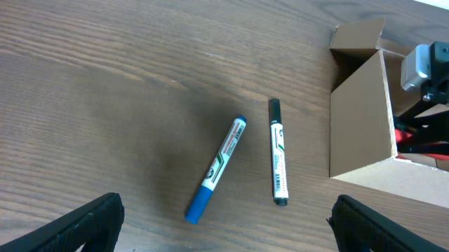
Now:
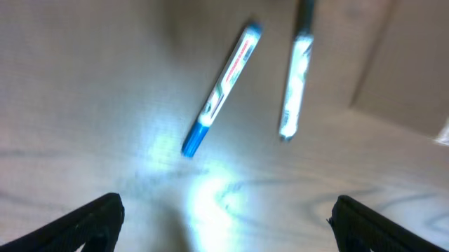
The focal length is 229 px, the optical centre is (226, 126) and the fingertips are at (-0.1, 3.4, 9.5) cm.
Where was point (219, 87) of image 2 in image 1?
[220, 155]
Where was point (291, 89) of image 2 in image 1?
[277, 157]
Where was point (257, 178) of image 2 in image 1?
[257, 247]
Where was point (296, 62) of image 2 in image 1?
[276, 136]
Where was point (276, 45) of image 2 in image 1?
[258, 133]
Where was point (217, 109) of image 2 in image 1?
[219, 175]
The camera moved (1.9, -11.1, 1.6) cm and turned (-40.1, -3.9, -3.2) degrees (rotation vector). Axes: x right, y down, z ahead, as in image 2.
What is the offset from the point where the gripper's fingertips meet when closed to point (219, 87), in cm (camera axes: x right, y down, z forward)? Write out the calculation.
Same point in image 1: (220, 155)
Lens distortion: small
Without the rotation = (220, 155) rotated by (40.1, 3.9, 3.2) degrees = (240, -22)
Shift in y = -22 − 87 = -109 px
Pixels from centre = -22 − 126 = -148 px
Depth = (focal length × move down − pixels from centre × move ahead) / shift = (229 × (-11.1) − (-148) × 1.6) / (-109) = (-2541.9 − (-236.8)) / (-109) = -2305.1 / (-109) = 21.1 cm
Right of the camera = (x − centre x) × depth / focal length = (219 − 226) × 21.1 / 229 = -0.6 cm
Down from the camera = (y − centre y) × depth / focal length = (87 − 126) × 21.1 / 229 = -3.6 cm
Offset = (right, down, depth) − fingertips = (-0.6, -3.6, 21.1) − (-0.1, 3.4, 9.5) = (-0.5, -7.0, 11.6) cm
Is that point where the fingertips would close? no
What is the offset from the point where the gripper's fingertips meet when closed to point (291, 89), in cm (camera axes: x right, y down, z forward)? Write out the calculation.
Same point in image 1: (277, 157)
Lens distortion: small
Without the rotation = (277, 157) rotated by (40.1, 3.9, 3.2) degrees = (308, -16)
Shift in y = -16 − 89 = -105 px
Pixels from centre = -16 − 126 = -142 px
Depth = (focal length × move down − pixels from centre × move ahead) / shift = (229 × (-11.1) − (-142) × 1.6) / (-105) = (-2541.9 − (-227.2)) / (-105) = -2314.7 / (-105) = 22.0 cm
Right of the camera = (x − centre x) × depth / focal length = (291 − 226) × 22.0 / 229 = 6.2 cm
Down from the camera = (y − centre y) × depth / focal length = (89 − 126) × 22.0 / 229 = -3.6 cm
Offset = (right, down, depth) − fingertips = (6.2, -3.6, 22.0) − (-0.1, 3.4, 9.5) = (6.3, -7.0, 12.5) cm
Is that point where the fingertips would close? no
